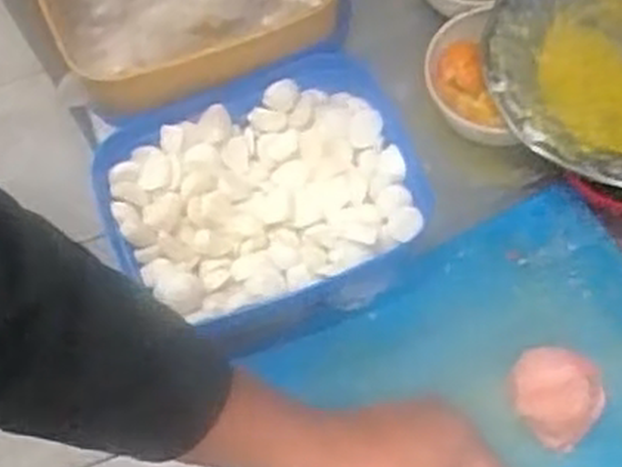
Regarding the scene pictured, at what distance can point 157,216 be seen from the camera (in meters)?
0.648

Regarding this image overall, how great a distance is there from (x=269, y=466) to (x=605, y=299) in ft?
0.905

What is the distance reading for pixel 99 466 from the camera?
1.486 metres

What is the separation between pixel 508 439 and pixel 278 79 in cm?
29.8

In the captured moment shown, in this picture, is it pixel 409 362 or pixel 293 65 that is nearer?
pixel 409 362

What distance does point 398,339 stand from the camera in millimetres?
615

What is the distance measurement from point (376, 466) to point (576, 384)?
0.155 meters

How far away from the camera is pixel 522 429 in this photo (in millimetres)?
577

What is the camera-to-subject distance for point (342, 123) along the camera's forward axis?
0.655 meters

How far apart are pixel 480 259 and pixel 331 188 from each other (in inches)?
4.49

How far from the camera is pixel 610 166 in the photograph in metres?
0.605

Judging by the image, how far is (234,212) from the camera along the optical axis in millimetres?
645

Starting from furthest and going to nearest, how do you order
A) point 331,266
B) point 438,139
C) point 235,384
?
1. point 438,139
2. point 331,266
3. point 235,384

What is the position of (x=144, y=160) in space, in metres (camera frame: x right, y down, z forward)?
(-0.116, -0.050, 0.661)

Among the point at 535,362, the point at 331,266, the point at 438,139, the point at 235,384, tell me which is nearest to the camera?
the point at 235,384

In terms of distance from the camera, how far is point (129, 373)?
1.464ft

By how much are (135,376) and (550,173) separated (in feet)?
1.208

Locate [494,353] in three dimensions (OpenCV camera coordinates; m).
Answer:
(0.120, 0.079, 0.600)

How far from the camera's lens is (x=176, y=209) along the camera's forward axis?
2.123ft

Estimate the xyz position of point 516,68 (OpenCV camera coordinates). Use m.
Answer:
(0.143, -0.114, 0.651)

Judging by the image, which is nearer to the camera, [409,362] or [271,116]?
[409,362]

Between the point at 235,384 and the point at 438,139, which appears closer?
the point at 235,384

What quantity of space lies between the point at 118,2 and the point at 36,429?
0.384m
